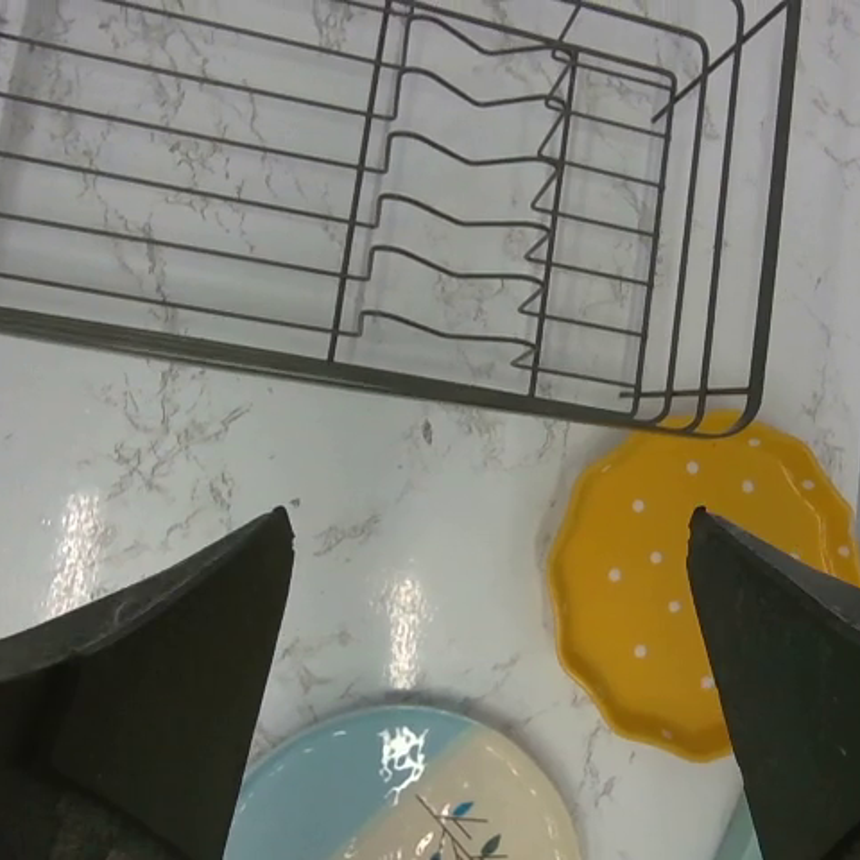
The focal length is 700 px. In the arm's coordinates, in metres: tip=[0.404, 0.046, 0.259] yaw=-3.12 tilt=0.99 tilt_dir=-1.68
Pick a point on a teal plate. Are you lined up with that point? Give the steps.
Teal plate: at (421, 783)
Spot straight below the gripper: (407, 519)
Gap right in the image ≈ 0.009 m
Gap up in the image ≈ -0.140 m
Image right, in the arm's axes = (cos(yaw), sin(yaw)) = (cos(-3.12), sin(-3.12)) = (-1.000, -0.022)
Image up, in the arm's axes = (-sin(yaw), cos(yaw)) = (0.022, -1.000)
Move = gap right * image right + gap up * image up = 0.009 * (-1.000, -0.022) + (-0.140) * (0.022, -1.000) = (-0.012, 0.140) m
New position = tip + move = (0.404, 0.046) + (-0.012, 0.140) = (0.392, 0.186) m
Distance to move = sqrt((-0.012)^2 + 0.140^2) = 0.141 m
Lined up (within 0.02 m)? 0.141 >= 0.02, so no
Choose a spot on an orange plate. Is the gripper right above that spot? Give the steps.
Orange plate: at (629, 640)
Spot straight below the gripper: (407, 519)
Gap right in the image ≈ 0.126 m
Gap up in the image ≈ -0.069 m
Image right, in the arm's axes = (cos(yaw), sin(yaw)) = (cos(-3.12), sin(-3.12)) = (-1.000, -0.022)
Image up, in the arm's axes = (-sin(yaw), cos(yaw)) = (0.022, -1.000)
Move = gap right * image right + gap up * image up = 0.126 * (-1.000, -0.022) + (-0.069) * (0.022, -1.000) = (-0.128, 0.066) m
New position = tip + move = (0.404, 0.046) + (-0.128, 0.066) = (0.276, 0.112) m
Distance to move = sqrt((-0.128)^2 + 0.066^2) = 0.144 m
Lined up (within 0.02 m)? 0.144 >= 0.02, so no
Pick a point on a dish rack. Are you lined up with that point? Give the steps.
Dish rack: at (493, 205)
Spot straight below the gripper: (407, 519)
Gap right in the image ≈ 0.048 m
Gap up in the image ≈ 0.183 m
Image right, in the arm's axes = (cos(yaw), sin(yaw)) = (cos(-3.12), sin(-3.12)) = (-1.000, -0.022)
Image up, in the arm's axes = (-sin(yaw), cos(yaw)) = (0.022, -1.000)
Move = gap right * image right + gap up * image up = 0.048 * (-1.000, -0.022) + 0.183 * (0.022, -1.000) = (-0.044, -0.184) m
New position = tip + move = (0.404, 0.046) + (-0.044, -0.184) = (0.360, -0.138) m
Distance to move = sqrt((-0.044)^2 + (-0.184)^2) = 0.189 m
Lined up (within 0.02 m)? 0.189 >= 0.02, so no
